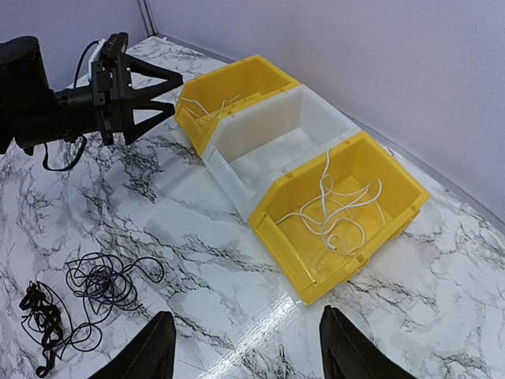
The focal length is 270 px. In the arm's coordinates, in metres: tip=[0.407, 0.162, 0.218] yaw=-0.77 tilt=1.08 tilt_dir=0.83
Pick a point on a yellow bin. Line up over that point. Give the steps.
Yellow bin: at (222, 92)
Spot straight below the gripper: (257, 346)
Offset right in the picture ≈ -0.049 m
Offset up in the picture ≈ 0.386 m
Picture right, in the arm's axes = (cos(yaw), sin(yaw)) = (cos(-0.77), sin(-0.77)) = (0.718, -0.696)
Picture up, in the arm's axes = (-sin(yaw), cos(yaw)) = (0.696, 0.718)
Move = offset right × picture right + offset up × picture up = -0.049 × (0.718, -0.696) + 0.386 × (0.696, 0.718) = (0.233, 0.311) m
Target = tip + move = (0.407, 0.162) + (0.233, 0.311) = (0.640, 0.473) m
Distance to move = √(0.233² + 0.311²) = 0.389 m
Lined up before the move (within 0.02 m)? 0.389 ≥ 0.02, so no
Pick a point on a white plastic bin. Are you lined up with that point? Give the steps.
White plastic bin: at (269, 138)
Spot straight below the gripper: (257, 346)
Offset right in the picture ≈ 0.027 m
Offset up in the picture ≈ 0.290 m
Picture right, in the arm's axes = (cos(yaw), sin(yaw)) = (cos(-0.77), sin(-0.77)) = (0.718, -0.696)
Picture up, in the arm's axes = (-sin(yaw), cos(yaw)) = (0.696, 0.718)
Move = offset right × picture right + offset up × picture up = 0.027 × (0.718, -0.696) + 0.290 × (0.696, 0.718) = (0.221, 0.189) m
Target = tip + move = (0.407, 0.162) + (0.221, 0.189) = (0.628, 0.351) m
Distance to move = √(0.221² + 0.189²) = 0.291 m
Lined up (within 0.02 m)? 0.291 ≥ 0.02, so no
